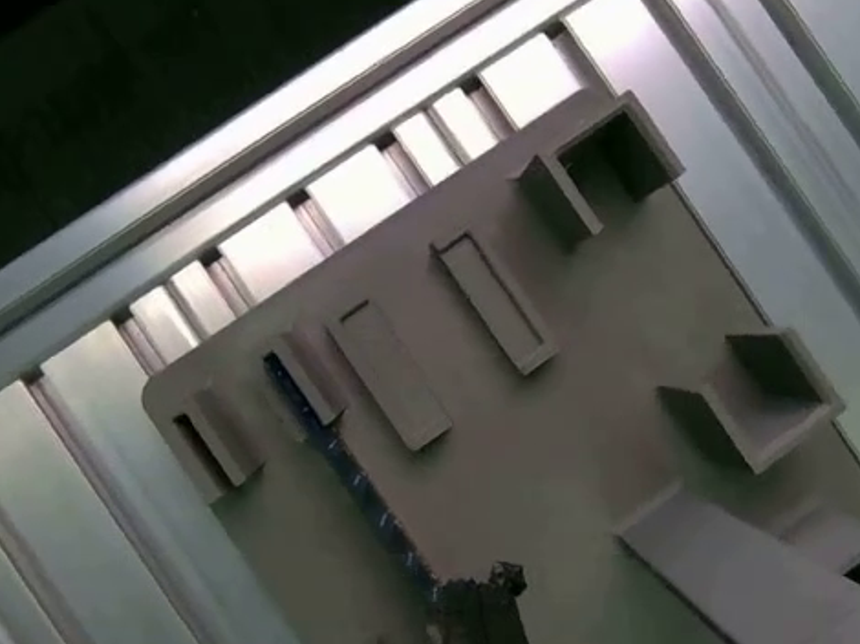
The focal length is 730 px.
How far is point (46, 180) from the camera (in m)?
1.050
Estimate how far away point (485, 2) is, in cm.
27.9
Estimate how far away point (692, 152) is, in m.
0.279
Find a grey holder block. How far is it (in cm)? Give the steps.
Location: (767, 397)
Edges: (695, 441), (808, 356)
Span in the image = √((808 − 695)² + (441 − 356)²) = 141 px
Physical span ≈ 4.9 cm
Depth = focal length × physical span / span in the image = 730 × 4.9 / 141 = 25.4 cm
